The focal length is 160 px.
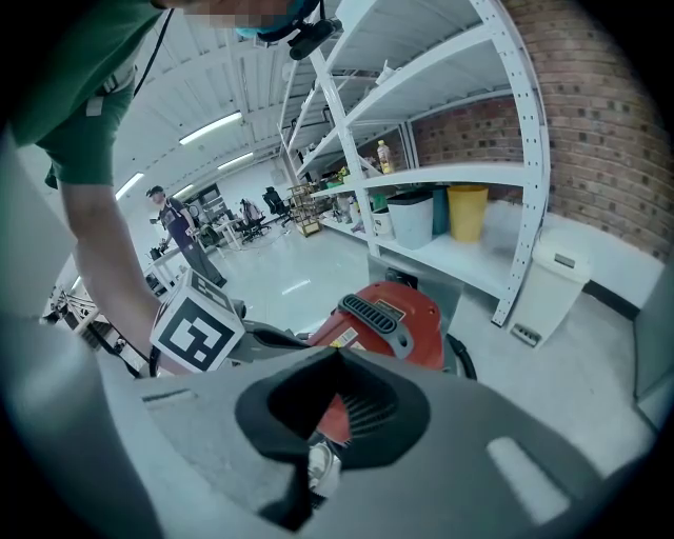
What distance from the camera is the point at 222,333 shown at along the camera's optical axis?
113 mm

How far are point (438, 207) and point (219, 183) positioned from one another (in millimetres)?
7227

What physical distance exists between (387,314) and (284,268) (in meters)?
1.661

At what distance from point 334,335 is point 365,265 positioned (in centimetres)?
103.0

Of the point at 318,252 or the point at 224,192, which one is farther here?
the point at 224,192

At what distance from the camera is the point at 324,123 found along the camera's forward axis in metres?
1.548

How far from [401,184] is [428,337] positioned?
4.302 feet

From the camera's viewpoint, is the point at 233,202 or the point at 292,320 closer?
the point at 292,320

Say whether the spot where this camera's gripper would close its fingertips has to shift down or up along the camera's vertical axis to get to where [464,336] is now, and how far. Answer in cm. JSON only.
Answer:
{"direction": "down", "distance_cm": 23.3}

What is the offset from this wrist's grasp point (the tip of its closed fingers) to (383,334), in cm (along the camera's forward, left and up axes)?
(8.4, -6.4, -3.2)

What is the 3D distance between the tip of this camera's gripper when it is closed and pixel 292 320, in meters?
0.956

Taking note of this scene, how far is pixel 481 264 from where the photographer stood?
57.9cm

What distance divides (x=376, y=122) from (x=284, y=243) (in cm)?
222.6

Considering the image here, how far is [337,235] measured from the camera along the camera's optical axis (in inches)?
82.70

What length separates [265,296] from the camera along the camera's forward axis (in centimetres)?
134.7

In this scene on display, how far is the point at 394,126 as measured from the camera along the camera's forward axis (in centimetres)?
103.7

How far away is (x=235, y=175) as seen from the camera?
492.0 centimetres

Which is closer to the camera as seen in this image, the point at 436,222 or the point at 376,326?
the point at 376,326

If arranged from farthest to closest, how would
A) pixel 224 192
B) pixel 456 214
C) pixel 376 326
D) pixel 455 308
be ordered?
pixel 224 192
pixel 456 214
pixel 455 308
pixel 376 326

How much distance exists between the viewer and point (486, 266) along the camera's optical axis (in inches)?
22.10

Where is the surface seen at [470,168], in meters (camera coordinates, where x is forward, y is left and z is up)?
(0.377, -0.425, 0.322)

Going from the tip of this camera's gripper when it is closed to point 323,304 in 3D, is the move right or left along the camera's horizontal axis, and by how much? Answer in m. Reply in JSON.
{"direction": "left", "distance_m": 0.094}

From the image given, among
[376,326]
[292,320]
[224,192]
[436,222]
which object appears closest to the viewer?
[376,326]

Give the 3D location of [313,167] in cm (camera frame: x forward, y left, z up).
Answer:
(221.1, 40.5, 155.8)

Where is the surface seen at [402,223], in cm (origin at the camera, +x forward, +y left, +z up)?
(80.6, -34.3, 23.9)

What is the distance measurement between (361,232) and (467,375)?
3.988ft

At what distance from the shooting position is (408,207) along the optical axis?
2.355 feet
